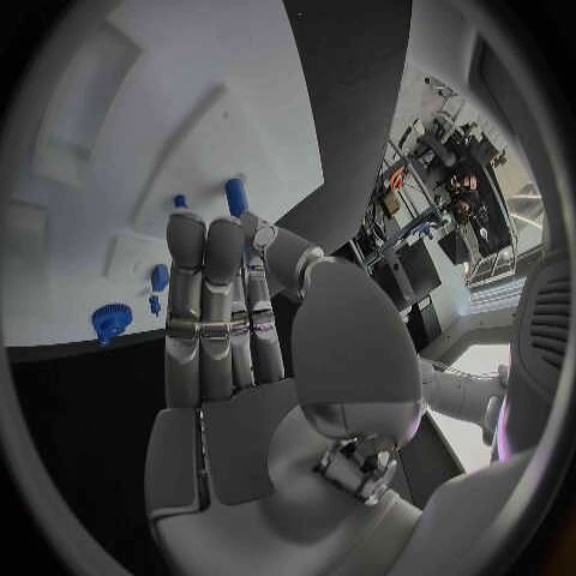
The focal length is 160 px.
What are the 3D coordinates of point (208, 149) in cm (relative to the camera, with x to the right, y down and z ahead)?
(-5.1, -7.6, 8.8)

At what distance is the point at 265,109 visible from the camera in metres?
0.09

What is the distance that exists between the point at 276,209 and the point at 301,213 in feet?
0.21

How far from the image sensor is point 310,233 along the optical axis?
338 mm

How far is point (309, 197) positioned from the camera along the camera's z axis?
21.9 centimetres

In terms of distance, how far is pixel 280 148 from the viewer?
121 millimetres

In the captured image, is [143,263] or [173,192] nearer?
[173,192]

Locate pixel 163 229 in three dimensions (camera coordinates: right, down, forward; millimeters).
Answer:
(-108, -42, 119)

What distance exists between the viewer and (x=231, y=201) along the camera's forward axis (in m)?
0.12

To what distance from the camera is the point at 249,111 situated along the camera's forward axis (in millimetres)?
82

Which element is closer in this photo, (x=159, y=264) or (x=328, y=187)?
(x=159, y=264)

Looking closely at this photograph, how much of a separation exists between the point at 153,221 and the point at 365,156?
0.27m

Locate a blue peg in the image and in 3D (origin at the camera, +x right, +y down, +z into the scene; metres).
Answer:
(237, 193), at (-0.036, -0.059, 0.116)

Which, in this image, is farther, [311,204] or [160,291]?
[311,204]

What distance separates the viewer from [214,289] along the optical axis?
0.263 feet

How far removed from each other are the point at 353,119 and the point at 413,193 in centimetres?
307.9

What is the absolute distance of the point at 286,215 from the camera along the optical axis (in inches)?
9.01

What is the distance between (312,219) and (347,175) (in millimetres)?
91
